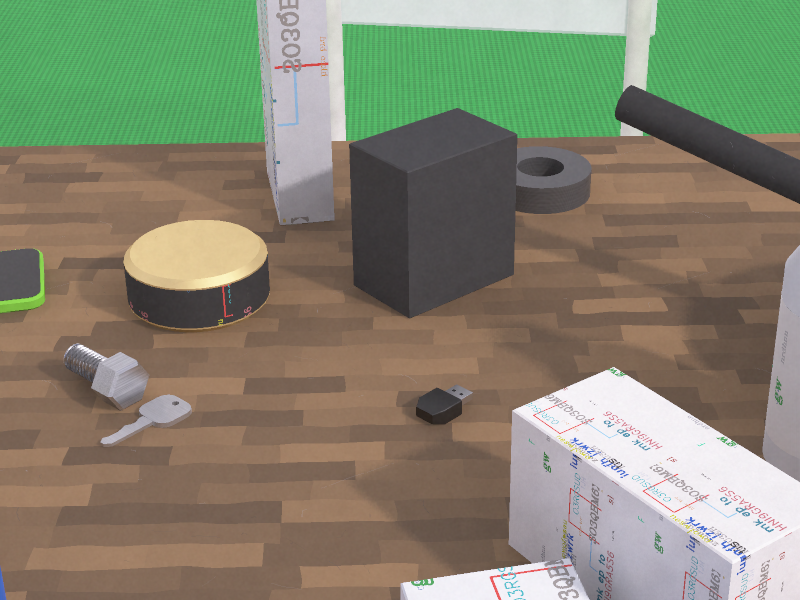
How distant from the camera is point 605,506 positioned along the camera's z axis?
641 mm

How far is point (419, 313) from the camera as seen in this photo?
904 mm

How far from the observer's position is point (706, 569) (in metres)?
0.598

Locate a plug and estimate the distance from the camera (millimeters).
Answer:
(442, 404), 803 millimeters

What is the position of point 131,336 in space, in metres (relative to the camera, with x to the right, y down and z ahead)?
(-0.156, 0.021, 0.888)

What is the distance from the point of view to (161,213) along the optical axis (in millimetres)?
1029

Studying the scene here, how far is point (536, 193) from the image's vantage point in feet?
3.325

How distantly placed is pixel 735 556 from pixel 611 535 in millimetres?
70

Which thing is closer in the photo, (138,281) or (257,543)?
(257,543)

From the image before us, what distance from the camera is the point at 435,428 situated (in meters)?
0.801

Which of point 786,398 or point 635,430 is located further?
point 786,398

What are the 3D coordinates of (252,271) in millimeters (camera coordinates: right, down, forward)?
(-86, -17, 889)

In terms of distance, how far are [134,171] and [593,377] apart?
495 millimetres

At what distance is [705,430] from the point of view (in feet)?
2.169

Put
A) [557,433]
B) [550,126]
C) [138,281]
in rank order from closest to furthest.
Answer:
[557,433]
[138,281]
[550,126]

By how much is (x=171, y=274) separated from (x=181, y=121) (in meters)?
2.478

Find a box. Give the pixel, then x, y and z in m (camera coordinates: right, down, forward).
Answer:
[433,210], at (0.019, -0.051, 0.878)

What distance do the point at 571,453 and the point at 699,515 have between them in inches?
2.57

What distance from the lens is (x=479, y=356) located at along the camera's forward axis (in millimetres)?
863
